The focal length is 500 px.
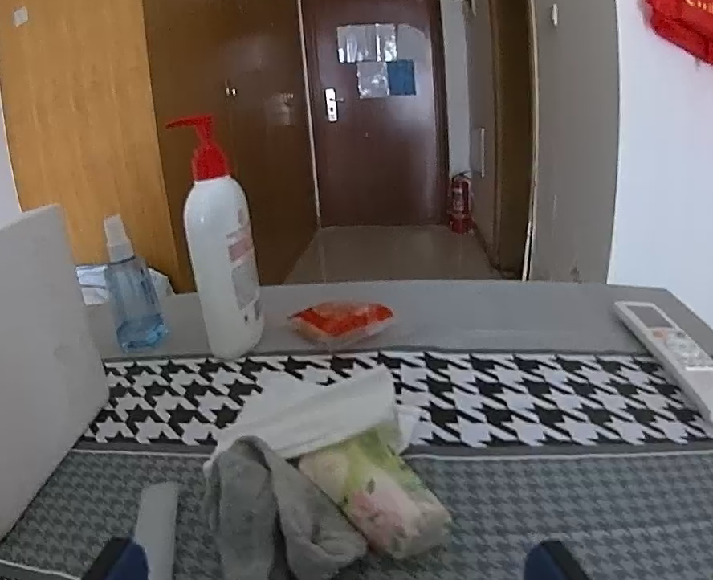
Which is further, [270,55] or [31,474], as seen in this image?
[270,55]

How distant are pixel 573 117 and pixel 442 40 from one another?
233.3 cm

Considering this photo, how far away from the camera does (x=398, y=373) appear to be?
358 mm

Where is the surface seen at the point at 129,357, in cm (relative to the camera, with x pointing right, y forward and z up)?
(-20.8, 41.7, -5.5)

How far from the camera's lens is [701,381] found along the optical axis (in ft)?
0.973

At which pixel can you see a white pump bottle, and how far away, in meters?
(222, 262), 0.369 meters

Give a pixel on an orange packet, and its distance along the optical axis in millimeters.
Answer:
(343, 322), 396 millimeters

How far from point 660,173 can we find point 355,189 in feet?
9.385

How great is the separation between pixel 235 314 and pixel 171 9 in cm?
147.9

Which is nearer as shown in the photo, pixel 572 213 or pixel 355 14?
pixel 572 213

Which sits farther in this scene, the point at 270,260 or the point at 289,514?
the point at 270,260

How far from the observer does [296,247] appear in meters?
3.176

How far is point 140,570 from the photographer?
0.090 m

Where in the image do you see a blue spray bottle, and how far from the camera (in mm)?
(130, 298), 418 mm

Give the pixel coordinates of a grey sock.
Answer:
(283, 519)

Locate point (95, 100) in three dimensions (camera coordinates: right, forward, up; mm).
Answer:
(-772, 1294, 630)

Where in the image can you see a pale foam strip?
(154,559)

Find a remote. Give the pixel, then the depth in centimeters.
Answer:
[684, 358], 32.3 centimeters

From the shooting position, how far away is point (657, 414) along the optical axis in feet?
0.958

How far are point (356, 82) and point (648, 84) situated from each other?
9.136ft

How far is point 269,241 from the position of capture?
2.537 meters

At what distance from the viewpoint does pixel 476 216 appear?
3448 mm

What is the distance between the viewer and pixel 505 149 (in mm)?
2598
